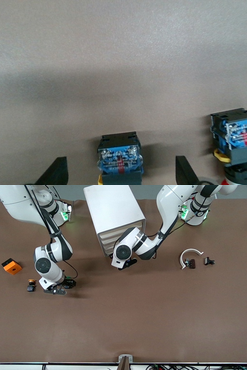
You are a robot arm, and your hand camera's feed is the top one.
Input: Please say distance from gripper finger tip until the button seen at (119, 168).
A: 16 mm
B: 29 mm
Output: A
